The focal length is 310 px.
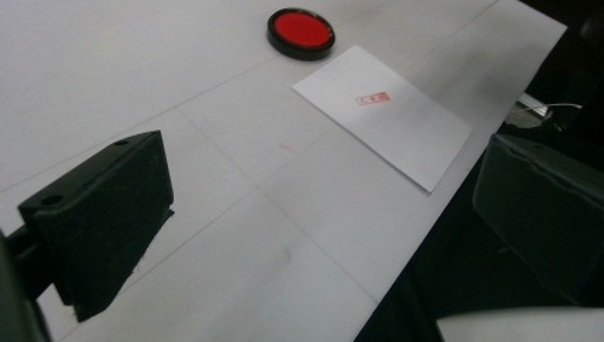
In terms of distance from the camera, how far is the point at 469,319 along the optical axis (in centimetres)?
22.4

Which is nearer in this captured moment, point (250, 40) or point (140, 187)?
point (140, 187)

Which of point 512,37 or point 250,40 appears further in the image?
point 512,37

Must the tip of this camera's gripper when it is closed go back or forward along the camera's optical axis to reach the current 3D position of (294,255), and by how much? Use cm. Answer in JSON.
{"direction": "forward", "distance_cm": 8.5}

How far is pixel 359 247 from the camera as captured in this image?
0.677ft

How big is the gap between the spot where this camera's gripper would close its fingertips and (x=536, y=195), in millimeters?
63

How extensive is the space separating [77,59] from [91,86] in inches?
1.26

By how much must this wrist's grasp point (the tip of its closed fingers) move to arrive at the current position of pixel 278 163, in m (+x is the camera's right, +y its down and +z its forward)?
(-0.022, -0.001, 0.121)

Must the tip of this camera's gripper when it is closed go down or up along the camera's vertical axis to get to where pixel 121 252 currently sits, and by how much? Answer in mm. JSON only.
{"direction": "down", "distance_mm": 23}

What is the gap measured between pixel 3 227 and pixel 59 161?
4.5 cm

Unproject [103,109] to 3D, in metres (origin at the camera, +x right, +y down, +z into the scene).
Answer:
(-0.142, -0.045, 0.220)

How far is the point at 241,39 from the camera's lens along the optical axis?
0.296 meters

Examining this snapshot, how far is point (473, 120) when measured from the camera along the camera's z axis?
1.008ft

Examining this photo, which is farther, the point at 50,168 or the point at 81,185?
the point at 50,168

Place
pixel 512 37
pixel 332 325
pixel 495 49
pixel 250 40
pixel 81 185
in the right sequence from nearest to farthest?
pixel 81 185, pixel 332 325, pixel 250 40, pixel 495 49, pixel 512 37

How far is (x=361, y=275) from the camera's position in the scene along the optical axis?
0.196m

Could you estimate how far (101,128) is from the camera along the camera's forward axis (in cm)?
21.1

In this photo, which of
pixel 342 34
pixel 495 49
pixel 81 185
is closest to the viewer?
pixel 81 185

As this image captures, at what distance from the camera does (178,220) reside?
189 mm

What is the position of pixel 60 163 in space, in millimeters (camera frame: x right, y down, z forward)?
(-151, -5, 191)

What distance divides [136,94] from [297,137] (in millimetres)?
126

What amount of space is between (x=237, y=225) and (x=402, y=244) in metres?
0.114

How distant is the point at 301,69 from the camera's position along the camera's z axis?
29.2cm

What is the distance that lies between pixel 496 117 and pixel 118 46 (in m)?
0.363

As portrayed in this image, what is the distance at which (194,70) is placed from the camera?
0.854 ft

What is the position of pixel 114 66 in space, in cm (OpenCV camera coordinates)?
(-14.9, -8.3, 24.3)

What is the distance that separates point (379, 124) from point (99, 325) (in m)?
0.238
